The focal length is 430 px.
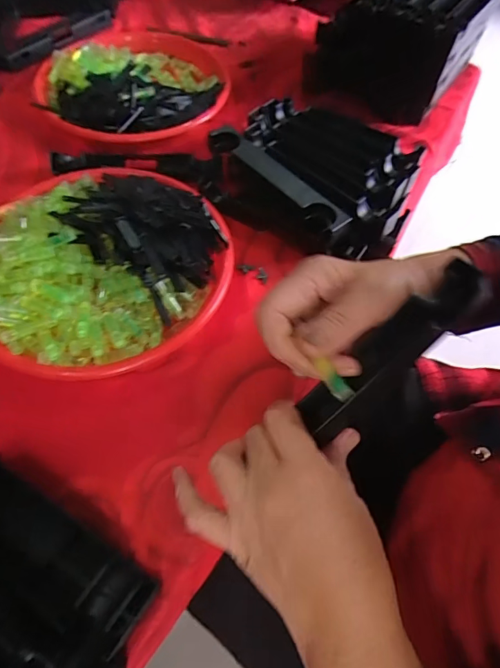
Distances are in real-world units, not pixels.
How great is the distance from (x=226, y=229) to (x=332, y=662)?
0.361 metres

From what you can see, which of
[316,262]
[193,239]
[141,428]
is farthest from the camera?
[193,239]

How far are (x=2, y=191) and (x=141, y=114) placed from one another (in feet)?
0.615

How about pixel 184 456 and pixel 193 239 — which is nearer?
pixel 184 456

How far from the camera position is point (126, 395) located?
377mm

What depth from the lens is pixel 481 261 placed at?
32.7 centimetres

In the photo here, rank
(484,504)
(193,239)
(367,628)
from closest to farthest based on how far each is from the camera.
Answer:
(367,628) → (484,504) → (193,239)

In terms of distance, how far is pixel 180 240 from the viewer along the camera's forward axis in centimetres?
41.7

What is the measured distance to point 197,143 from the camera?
1.814 ft

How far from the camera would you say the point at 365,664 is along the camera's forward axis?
20.8cm

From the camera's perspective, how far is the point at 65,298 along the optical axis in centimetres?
38.6

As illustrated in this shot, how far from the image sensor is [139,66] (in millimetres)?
615

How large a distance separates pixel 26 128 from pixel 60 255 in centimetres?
28.5

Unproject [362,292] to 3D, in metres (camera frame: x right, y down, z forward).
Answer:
(0.067, -0.025, 0.260)

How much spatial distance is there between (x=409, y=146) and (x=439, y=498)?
0.462 metres

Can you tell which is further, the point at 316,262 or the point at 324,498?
the point at 316,262

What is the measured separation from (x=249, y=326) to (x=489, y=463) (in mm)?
228

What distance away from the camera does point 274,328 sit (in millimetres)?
264

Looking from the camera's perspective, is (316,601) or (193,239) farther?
(193,239)

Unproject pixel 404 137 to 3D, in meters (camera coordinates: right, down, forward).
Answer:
(0.207, -0.263, 0.584)

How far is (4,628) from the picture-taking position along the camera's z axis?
26.4cm

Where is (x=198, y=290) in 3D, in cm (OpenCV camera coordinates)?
(-5.0, -4.2, 42.2)

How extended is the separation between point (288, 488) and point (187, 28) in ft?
2.605
